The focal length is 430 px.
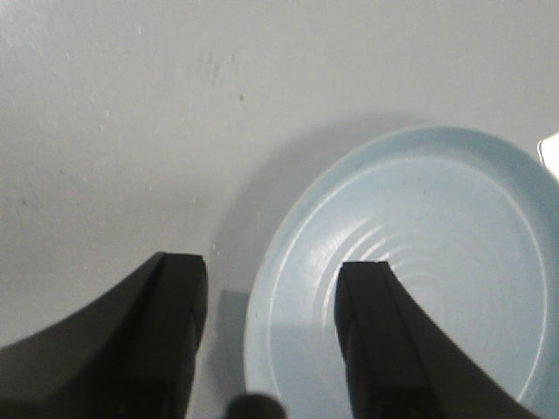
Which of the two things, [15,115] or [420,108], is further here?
[420,108]

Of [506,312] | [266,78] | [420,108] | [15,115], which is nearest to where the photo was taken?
[15,115]

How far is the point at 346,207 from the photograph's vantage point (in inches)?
7.92

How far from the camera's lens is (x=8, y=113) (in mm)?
161

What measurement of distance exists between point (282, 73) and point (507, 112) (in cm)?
12.2

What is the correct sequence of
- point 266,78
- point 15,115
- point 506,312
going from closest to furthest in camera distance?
point 15,115 → point 266,78 → point 506,312

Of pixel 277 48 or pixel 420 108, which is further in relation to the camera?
pixel 420 108

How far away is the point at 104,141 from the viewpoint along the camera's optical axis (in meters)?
0.171

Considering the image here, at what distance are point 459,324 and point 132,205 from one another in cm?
17.2

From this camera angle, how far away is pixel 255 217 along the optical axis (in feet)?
0.621

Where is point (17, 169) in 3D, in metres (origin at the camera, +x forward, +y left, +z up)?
(0.163, 0.099, 0.008)

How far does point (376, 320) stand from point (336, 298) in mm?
26

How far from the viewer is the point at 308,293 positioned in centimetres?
19.8

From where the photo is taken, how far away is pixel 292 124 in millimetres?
192

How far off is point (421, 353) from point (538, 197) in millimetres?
193

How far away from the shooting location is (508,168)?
22.5 cm

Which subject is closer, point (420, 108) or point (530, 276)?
point (420, 108)

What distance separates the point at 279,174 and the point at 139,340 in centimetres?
11.8

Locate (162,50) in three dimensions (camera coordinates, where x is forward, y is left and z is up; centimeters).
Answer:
(17.5, 4.8, 5.7)

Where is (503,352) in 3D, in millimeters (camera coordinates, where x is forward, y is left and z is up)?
(231, -120, -87)

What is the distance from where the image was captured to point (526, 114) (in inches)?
8.96

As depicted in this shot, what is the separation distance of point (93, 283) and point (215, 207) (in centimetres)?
5.7

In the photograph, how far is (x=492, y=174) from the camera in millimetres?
223
